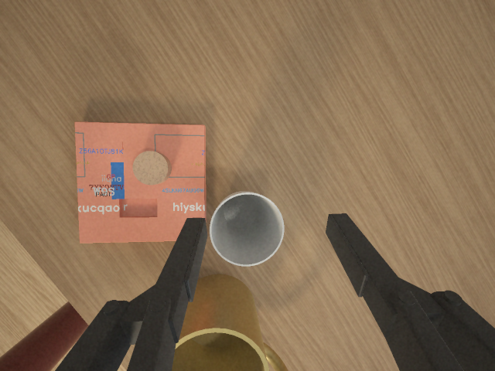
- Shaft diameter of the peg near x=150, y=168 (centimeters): 2.8
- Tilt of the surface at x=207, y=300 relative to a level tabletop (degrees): 90
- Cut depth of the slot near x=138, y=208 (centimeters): 0.5
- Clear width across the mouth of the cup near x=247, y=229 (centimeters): 4.7
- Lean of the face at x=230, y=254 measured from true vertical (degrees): 3
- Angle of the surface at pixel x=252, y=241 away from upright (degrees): 6
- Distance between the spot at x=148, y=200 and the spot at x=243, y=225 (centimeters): 9.1
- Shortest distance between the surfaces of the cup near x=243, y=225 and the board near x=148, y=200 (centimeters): 1.4
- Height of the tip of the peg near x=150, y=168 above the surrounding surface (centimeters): 1.2
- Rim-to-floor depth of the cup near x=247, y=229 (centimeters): 6.9
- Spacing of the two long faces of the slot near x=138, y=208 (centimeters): 1.7
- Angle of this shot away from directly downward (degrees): 7
